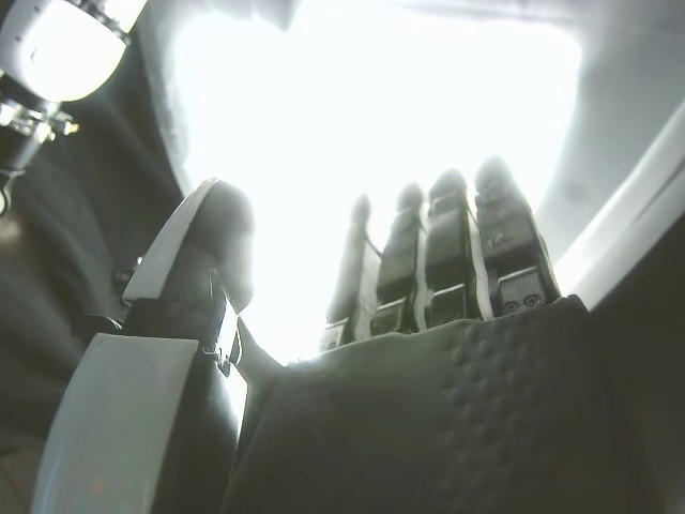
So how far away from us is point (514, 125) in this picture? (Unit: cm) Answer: 30
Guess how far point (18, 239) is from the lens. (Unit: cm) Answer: 56
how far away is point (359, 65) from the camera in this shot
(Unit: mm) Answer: 347
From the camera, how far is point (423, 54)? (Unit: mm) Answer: 313
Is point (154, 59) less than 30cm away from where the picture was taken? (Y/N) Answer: N
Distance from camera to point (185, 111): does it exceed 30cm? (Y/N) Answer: Y
